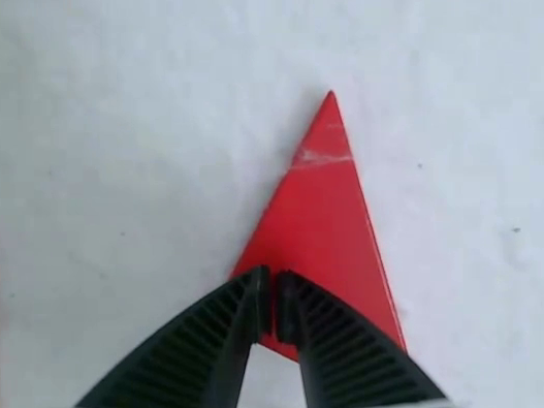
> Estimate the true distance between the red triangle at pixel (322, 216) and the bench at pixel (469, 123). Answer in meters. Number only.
0.045
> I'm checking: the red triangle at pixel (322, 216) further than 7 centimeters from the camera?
Yes.
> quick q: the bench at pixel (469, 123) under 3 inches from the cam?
No.
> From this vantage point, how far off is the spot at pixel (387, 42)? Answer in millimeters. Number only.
116
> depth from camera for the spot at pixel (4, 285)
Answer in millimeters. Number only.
130
